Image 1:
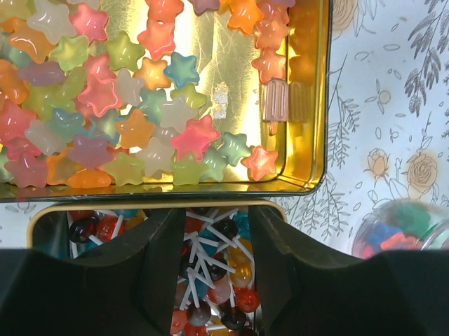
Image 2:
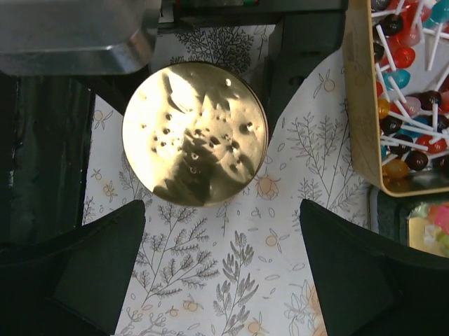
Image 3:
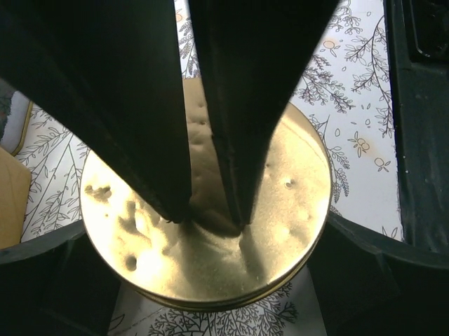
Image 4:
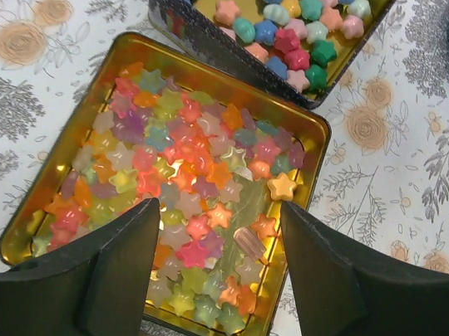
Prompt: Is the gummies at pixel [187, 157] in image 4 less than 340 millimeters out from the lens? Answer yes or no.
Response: Yes.

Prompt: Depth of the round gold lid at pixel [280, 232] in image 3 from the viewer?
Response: About 81 millimeters.

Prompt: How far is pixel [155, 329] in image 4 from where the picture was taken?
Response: About 235 millimeters.

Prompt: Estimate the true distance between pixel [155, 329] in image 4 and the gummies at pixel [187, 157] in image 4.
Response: About 130 millimeters.

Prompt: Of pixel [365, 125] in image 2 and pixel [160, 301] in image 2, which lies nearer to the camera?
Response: Pixel [365, 125] in image 2.

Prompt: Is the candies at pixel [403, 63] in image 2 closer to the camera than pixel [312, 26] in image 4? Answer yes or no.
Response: Yes.

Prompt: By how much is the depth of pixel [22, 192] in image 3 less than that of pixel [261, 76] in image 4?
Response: 97 millimeters.

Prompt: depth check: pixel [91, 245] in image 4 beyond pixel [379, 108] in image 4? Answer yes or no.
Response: No.

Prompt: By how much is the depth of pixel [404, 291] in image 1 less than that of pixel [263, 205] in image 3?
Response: 54 millimeters.

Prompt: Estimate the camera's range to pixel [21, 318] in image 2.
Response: About 62 millimeters.

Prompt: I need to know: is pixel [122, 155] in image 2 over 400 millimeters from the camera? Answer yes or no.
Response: No.

